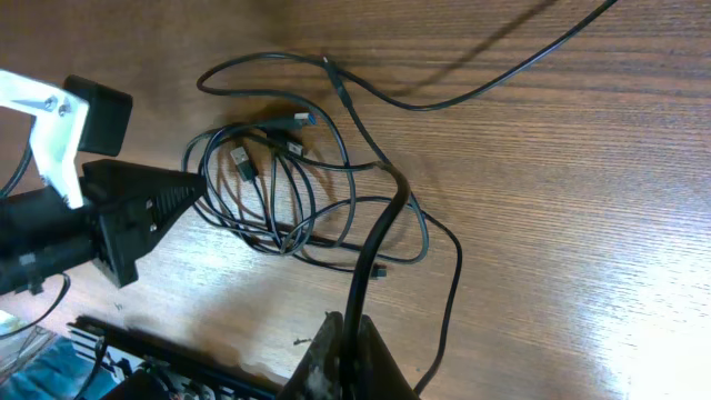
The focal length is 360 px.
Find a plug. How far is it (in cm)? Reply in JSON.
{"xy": [246, 167], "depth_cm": 32.0}
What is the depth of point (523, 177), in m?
0.234
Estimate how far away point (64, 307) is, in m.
0.572
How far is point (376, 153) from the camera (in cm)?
27.2
